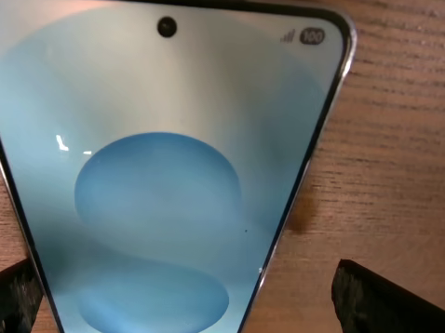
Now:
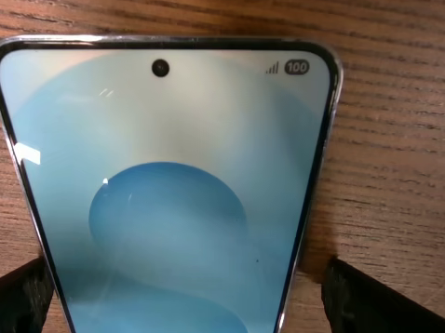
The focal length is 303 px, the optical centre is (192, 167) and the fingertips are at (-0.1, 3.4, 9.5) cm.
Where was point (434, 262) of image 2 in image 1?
[425, 212]
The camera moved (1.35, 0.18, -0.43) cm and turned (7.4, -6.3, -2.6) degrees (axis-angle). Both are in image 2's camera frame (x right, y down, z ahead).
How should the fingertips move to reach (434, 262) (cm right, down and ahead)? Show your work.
In image 1: (425, 212)
Lens distortion: small
Without the rotation = (425, 212) rotated by (-7.4, 6.3, 2.6) degrees = (489, 273)
Shift in x = 489 - 434 = 55 px
Pixels from centre = 489 - 192 = 297 px
Depth = (focal length * move right - pixels from centre * move ahead) / shift = (303 * 1.35 - 297 * (-0.43)) / 55 = (409.05 - (-127.71)) / 55 = 536.76 / 55 = 9.8 cm
Right of the camera = (x - centre x) * depth / focal length = (434 - 192) * 9.8 / 303 = 7.8 cm
Down from the camera = (y - centre y) * depth / focal length = (262 - 167) * 9.8 / 303 = 3.1 cm
From the fingertips = (right, down, depth) - fingertips = (7.8, 3.1, 9.8) - (-0.1, 3.4, 9.5) = (7.9, -0.3, 0.3) cm
Between the fingers? no
